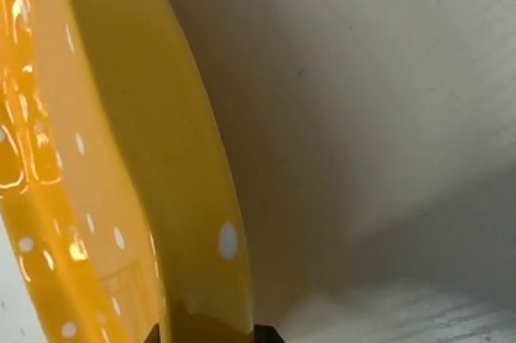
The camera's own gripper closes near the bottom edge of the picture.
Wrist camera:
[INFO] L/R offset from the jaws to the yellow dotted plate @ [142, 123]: Left by 12 mm
